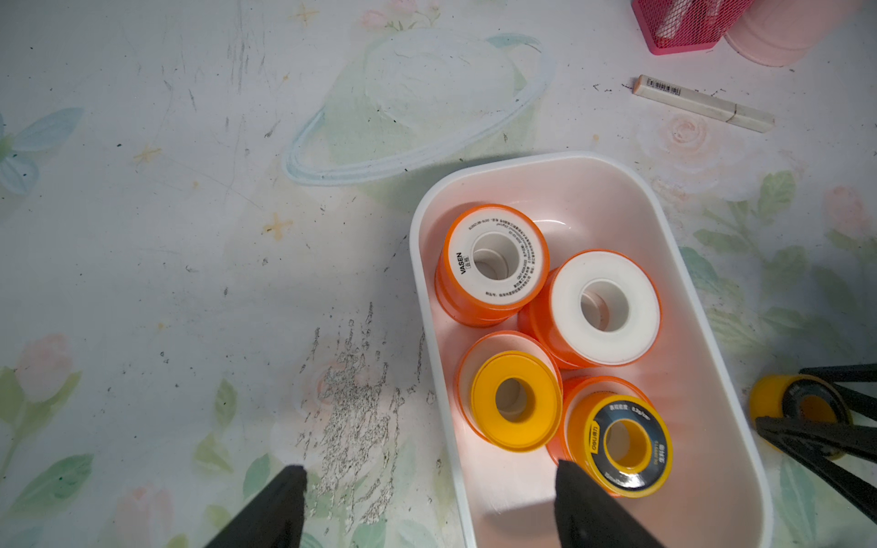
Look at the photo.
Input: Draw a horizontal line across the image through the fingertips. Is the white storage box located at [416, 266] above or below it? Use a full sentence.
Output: The white storage box located at [416, 266] appears above the fingertips in the image.
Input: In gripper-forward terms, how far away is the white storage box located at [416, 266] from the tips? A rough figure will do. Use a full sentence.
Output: Looking down the gripper's axis, the fingertips are behind the white storage box located at [416, 266] by 11 centimeters.
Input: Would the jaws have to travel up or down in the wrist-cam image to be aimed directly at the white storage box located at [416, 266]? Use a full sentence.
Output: Aiming the end effector at the white storage box located at [416, 266] requires, in the camera image, a move up.
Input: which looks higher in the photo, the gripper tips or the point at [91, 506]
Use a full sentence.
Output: In the photo, the gripper tips appear higher than the point at [91, 506].
